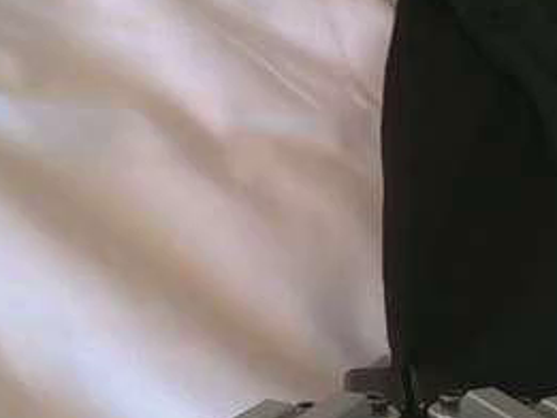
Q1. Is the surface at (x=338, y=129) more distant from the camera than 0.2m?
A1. Yes

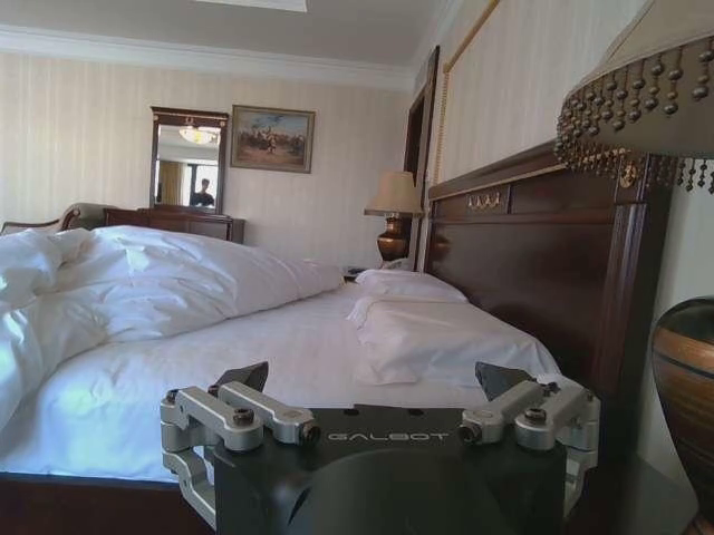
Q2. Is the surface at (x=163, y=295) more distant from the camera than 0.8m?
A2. Yes

